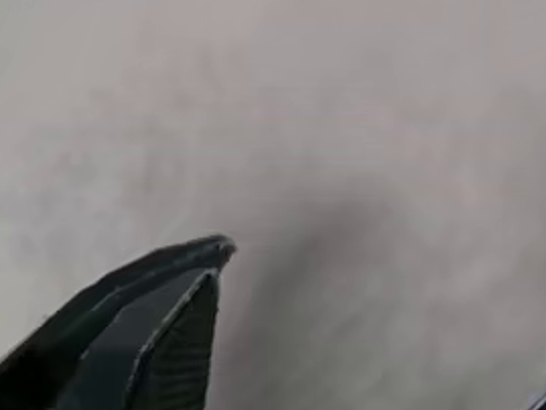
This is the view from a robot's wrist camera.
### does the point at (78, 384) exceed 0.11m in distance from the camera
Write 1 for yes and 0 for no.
0

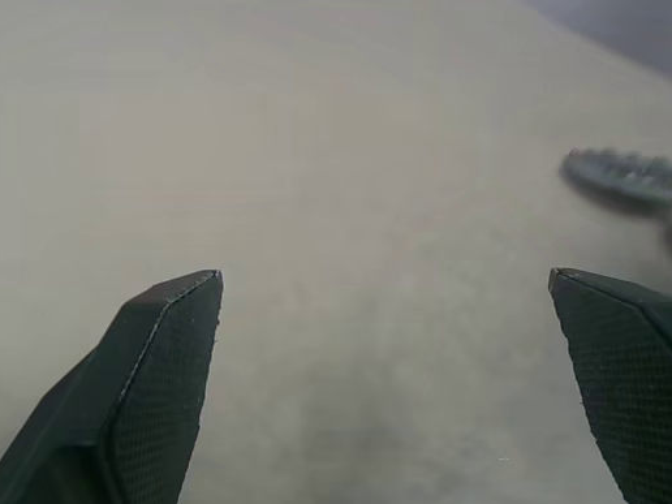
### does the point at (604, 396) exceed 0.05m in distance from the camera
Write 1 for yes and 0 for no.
1

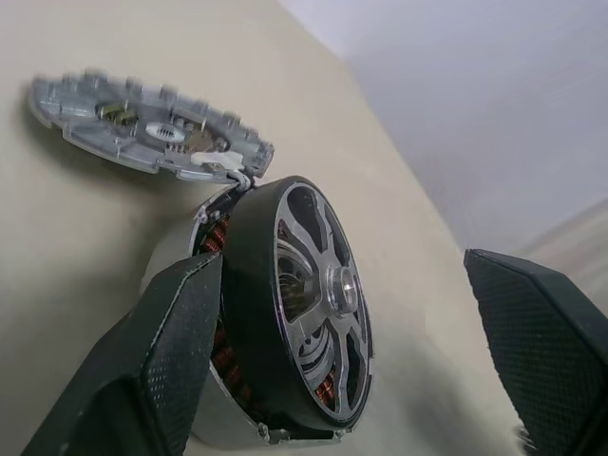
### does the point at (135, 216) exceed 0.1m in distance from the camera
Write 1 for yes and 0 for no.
1

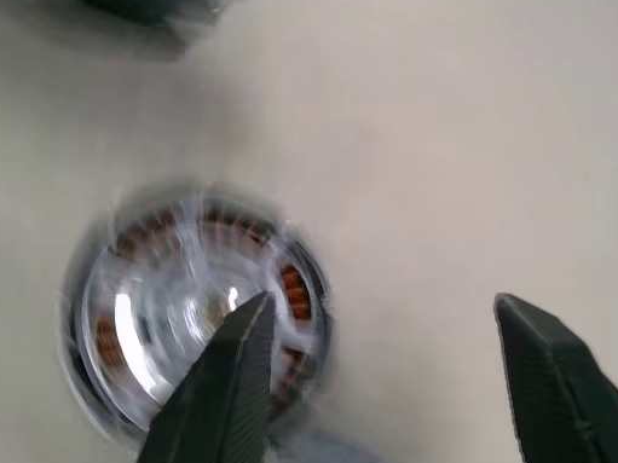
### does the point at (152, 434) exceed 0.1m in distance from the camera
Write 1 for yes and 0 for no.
0

